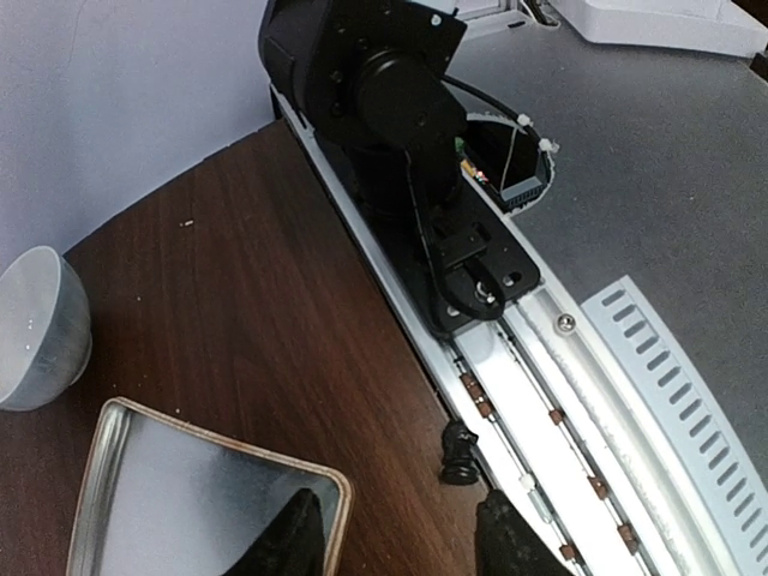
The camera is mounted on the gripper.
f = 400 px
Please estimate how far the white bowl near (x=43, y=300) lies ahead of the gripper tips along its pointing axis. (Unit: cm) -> 14 centimeters
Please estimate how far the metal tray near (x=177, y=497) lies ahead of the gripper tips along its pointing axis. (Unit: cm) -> 6 centimeters
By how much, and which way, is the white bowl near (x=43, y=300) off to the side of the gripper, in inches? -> 11 inches to the left
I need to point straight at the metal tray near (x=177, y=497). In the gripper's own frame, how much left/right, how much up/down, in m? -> 0.13 meters to the left, 0.10 meters down
